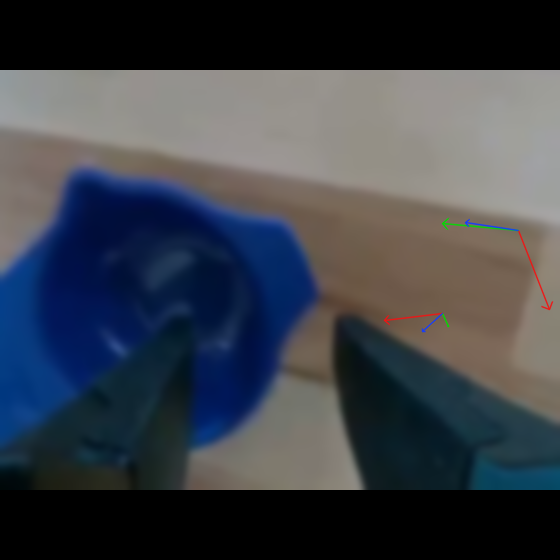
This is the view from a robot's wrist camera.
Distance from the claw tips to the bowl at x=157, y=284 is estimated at 29 mm.
